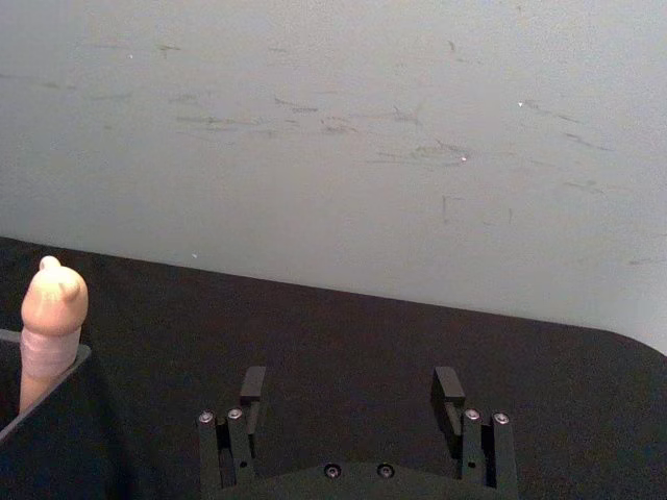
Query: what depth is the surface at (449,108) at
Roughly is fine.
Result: About 35 cm
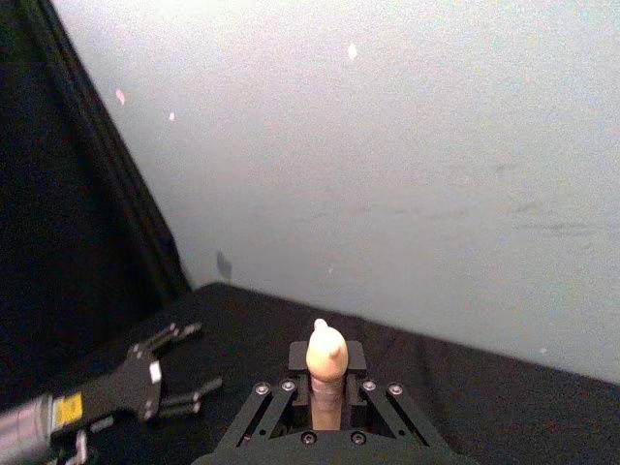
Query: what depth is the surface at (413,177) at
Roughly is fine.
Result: About 41 cm
